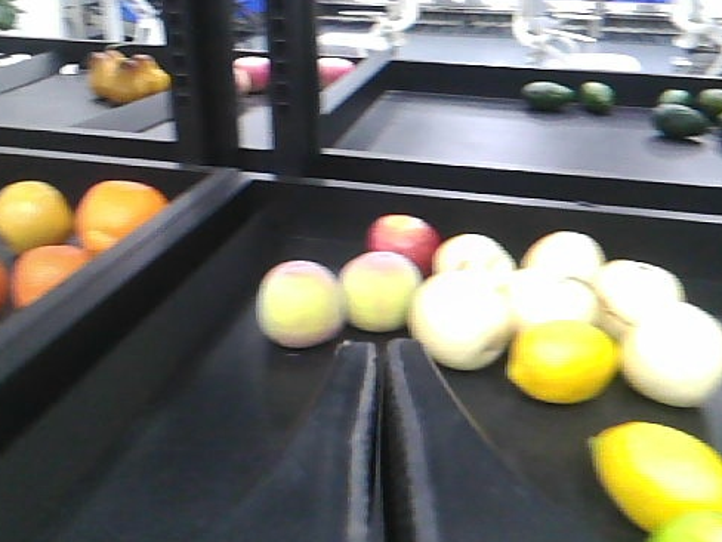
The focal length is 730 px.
The scene depth at the divider seen at (101,311) is 59.7 cm.
Along the camera's viewing axis, pixel (107,98) is 149.8 cm out.
The distance between the lens and pixel (548,351) is 57.2 cm.
The segment joining the divider seen at (101,311) and pixel (639,132) has a length of 105.0 cm.
